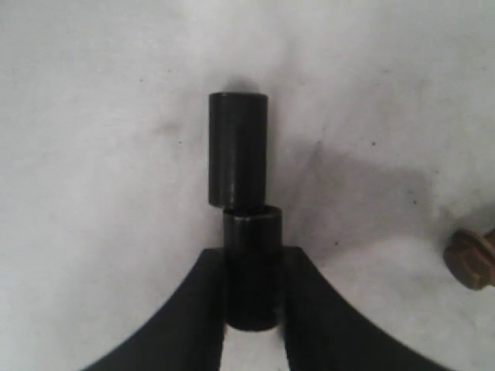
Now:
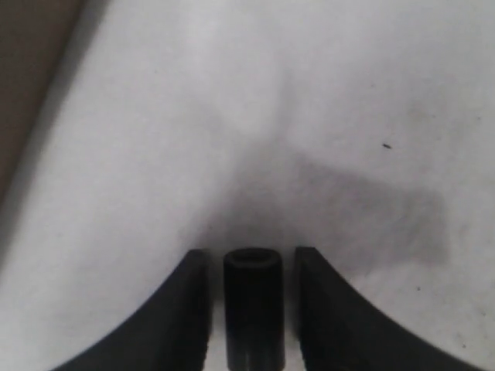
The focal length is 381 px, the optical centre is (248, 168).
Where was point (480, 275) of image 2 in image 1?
[441, 136]
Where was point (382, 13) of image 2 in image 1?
out of view
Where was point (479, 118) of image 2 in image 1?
out of view
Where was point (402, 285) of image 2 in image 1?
[364, 143]
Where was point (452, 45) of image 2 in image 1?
out of view
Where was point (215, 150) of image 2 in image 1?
out of view
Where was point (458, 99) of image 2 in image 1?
out of view
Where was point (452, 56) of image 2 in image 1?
out of view
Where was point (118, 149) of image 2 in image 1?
out of view
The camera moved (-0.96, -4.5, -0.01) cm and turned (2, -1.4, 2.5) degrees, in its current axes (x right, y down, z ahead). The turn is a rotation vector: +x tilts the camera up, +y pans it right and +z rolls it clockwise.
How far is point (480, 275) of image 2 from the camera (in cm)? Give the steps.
Match in image 1: (441, 136)
Lens distortion: small
Corrected for the turn = (441, 136) rotated by (-2, 1.4, -2.5) degrees = (451, 140)
Disparity in y = 140 - 275 = -135 px
Pixels from centre = 140 - 168 = -28 px
Depth = (focal length · move down - pixels from centre · move ahead) / disparity = (381 · (-4.5) - (-28) · (-0.01)) / (-135) = (-1714.5 - 0.28) / (-135) = -1714.78 / (-135) = 12.7 cm
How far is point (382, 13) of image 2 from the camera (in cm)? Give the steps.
Match in image 1: out of view, so can't triangulate
Depth by eye ≈ 12.1 cm
